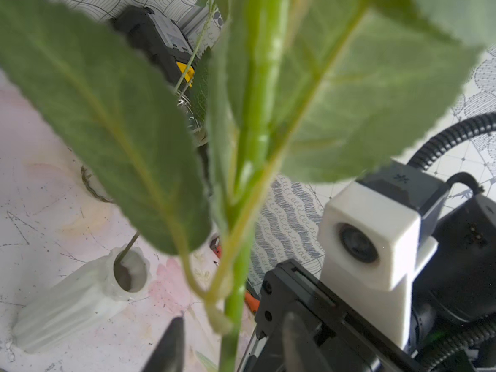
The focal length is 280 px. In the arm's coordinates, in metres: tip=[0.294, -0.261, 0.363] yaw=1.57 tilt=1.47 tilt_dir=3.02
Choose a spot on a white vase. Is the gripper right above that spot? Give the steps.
White vase: at (96, 291)
Where the gripper would land: (231, 333)
Error right in the image ~ 0.025 m (measured in the arm's xy plane; from this camera angle, the point appears left of the landing spot)
Error up in the image ~ 0.106 m
Image right, in the arm's axes = (cos(yaw), sin(yaw)) = (cos(1.57), sin(1.57)) = (0.001, 1.000)
Image up, in the arm's axes = (-sin(yaw), cos(yaw)) = (-1.000, 0.001)
Move = error right * image right + error up * image up = 0.025 * (0.001, 1.000) + 0.106 * (-1.000, 0.001) = (-0.106, 0.025) m
New position = tip + move = (0.294, -0.261) + (-0.106, 0.025) = (0.188, -0.236) m
Length of the move = sqrt((-0.106)**2 + 0.025**2) = 0.109 m
Lined up (within 0.02 m)? 0.109 >= 0.02, so no
